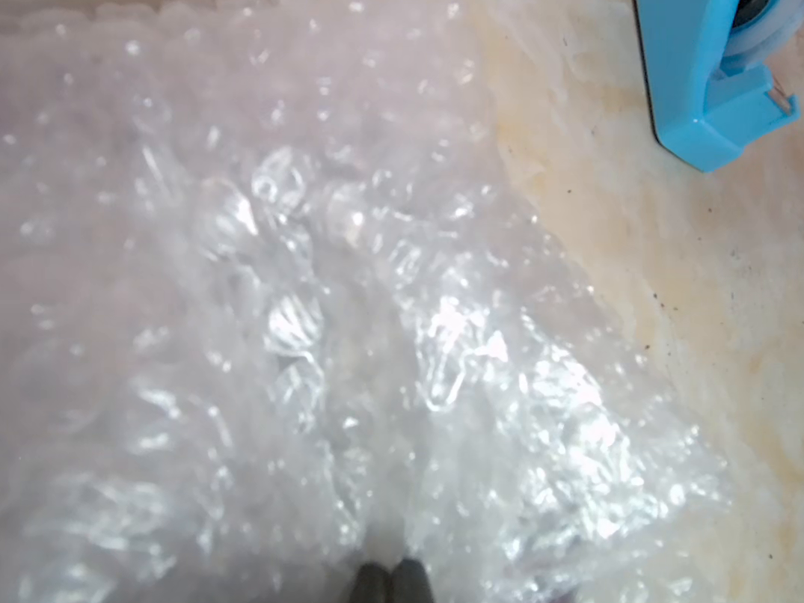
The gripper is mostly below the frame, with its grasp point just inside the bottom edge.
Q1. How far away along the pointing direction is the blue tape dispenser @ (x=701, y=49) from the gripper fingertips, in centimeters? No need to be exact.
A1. 17 cm

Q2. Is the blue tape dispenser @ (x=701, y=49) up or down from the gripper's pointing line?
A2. up

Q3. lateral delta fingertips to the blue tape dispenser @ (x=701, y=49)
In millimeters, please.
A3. 135 mm right

